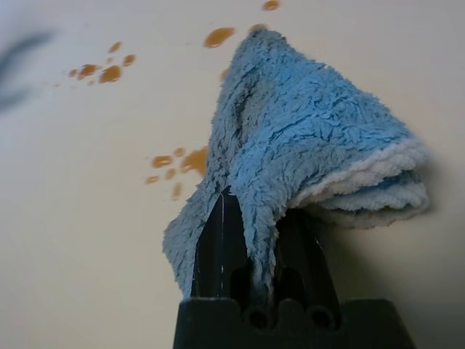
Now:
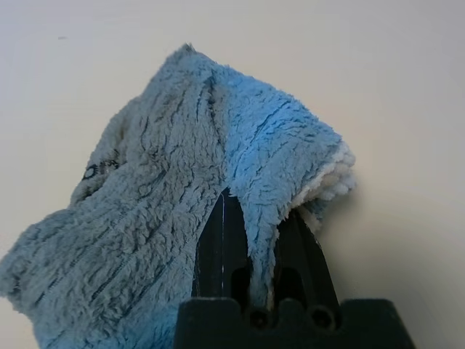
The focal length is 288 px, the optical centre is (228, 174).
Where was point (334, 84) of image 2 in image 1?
out of view
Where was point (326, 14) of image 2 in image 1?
out of view
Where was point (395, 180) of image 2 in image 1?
out of view
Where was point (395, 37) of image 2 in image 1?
out of view
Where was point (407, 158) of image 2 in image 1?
out of view
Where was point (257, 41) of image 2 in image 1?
out of view
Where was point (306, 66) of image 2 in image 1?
out of view
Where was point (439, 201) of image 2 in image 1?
out of view
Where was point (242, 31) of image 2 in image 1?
out of view
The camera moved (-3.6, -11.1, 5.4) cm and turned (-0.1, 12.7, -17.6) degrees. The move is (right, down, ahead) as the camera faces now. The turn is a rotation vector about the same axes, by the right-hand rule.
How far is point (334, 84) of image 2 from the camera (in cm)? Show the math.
In image 1: out of view, so can't triangulate
Depth by eye ≈ 17.3 cm
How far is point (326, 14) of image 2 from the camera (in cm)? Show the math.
In image 1: out of view, so can't triangulate
Depth by eye ≈ 20.2 cm
